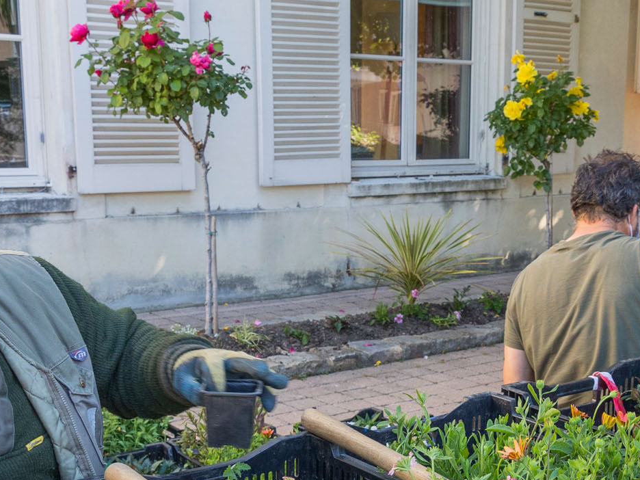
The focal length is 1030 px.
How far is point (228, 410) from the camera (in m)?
1.951
